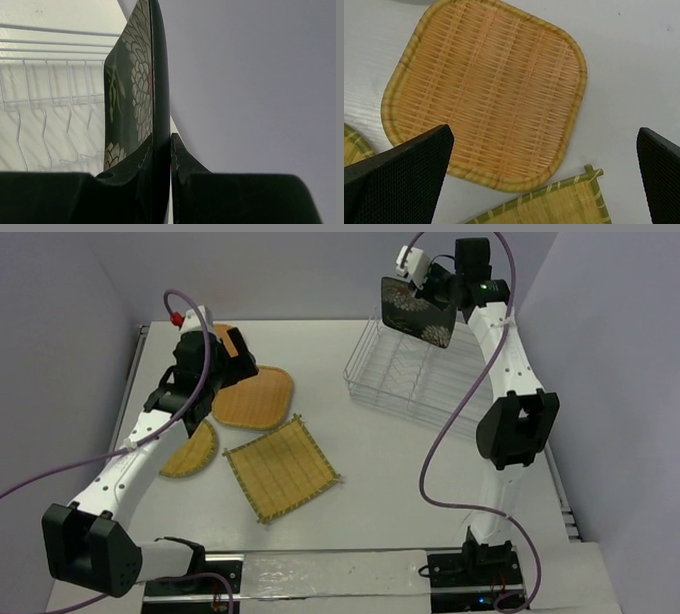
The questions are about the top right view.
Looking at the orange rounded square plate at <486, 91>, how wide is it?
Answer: 20.3cm
